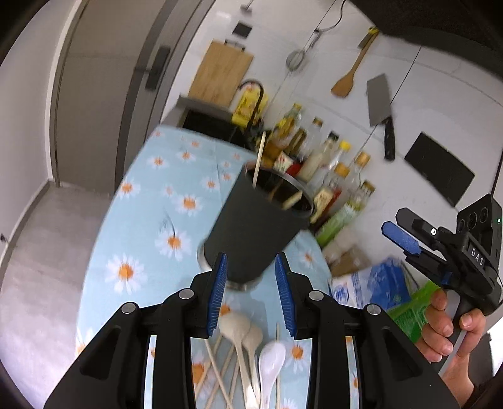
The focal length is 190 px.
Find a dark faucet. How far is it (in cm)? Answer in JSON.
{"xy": [248, 81], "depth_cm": 80.4}
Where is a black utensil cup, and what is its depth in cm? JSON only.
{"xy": [252, 229], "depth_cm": 21.7}
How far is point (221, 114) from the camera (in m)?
1.016
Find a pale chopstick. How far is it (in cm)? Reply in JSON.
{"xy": [255, 172], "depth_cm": 25.5}
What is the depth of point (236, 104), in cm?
103.6
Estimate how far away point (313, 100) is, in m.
0.699
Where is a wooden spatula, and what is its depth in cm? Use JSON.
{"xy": [343, 87], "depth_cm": 53.7}
